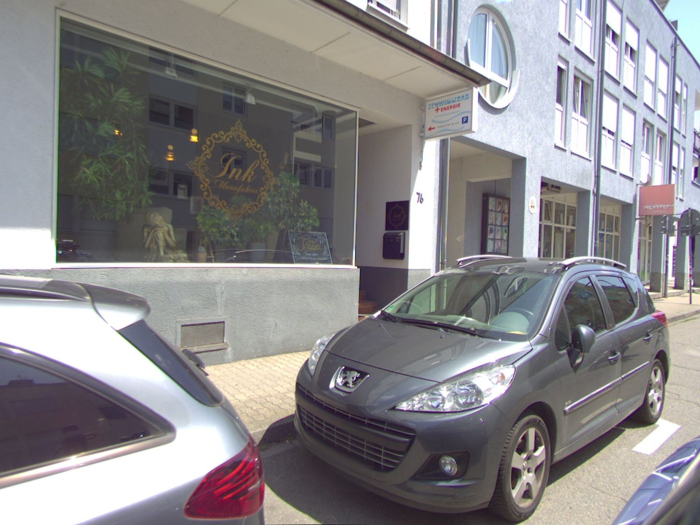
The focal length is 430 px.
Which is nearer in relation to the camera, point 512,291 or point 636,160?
point 512,291

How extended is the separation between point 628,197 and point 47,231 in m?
16.6

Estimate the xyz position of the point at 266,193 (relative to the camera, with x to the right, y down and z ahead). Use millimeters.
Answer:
(-1109, -879, 5681)

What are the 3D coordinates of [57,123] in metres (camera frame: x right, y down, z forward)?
(-2.77, -1.27, 3.90)

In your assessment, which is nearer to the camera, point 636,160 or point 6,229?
point 6,229

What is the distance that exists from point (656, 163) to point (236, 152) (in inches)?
715

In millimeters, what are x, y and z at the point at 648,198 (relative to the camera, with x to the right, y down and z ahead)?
(10368, -2151, 15985)

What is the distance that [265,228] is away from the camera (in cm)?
592

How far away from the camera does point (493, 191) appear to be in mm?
12570

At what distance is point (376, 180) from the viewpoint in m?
7.97

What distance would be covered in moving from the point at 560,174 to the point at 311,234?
8113 millimetres

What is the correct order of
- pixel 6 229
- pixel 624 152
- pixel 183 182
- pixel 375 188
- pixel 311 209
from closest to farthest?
pixel 6 229
pixel 311 209
pixel 375 188
pixel 183 182
pixel 624 152

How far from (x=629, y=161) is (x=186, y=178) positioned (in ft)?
48.3

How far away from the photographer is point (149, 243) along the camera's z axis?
4.92m

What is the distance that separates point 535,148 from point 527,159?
0.46 meters

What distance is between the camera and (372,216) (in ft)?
26.4

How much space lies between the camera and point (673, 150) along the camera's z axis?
18.9 meters

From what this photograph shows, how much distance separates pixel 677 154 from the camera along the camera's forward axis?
1972 centimetres

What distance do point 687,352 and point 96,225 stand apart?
9.09 m

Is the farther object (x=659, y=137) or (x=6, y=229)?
(x=659, y=137)

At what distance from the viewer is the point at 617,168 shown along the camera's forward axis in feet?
47.9

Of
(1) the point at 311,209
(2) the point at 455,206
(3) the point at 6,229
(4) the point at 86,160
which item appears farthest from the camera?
(2) the point at 455,206

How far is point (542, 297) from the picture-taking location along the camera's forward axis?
3.31 m
